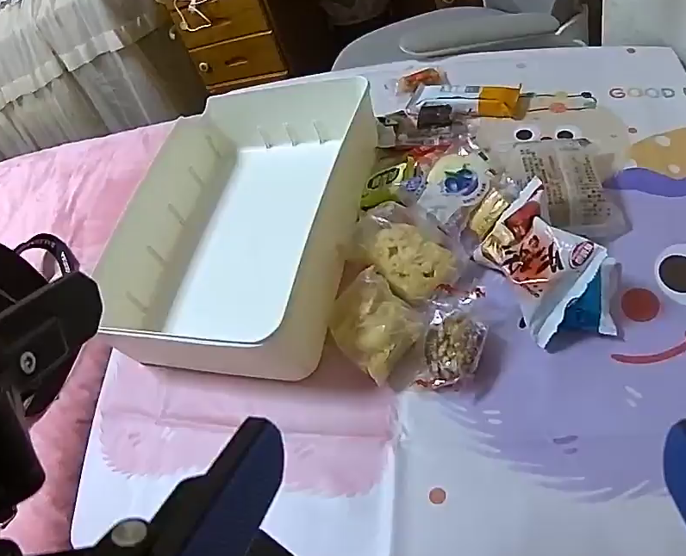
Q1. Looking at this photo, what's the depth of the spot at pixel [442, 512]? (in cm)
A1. 35.6

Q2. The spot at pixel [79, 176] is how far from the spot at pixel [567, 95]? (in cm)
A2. 99.3

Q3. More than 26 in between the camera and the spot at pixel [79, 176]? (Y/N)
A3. Y

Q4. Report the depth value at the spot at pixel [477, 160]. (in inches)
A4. 19.3

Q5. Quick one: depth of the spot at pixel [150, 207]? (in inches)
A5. 22.7

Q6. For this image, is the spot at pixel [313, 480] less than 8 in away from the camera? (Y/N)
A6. N

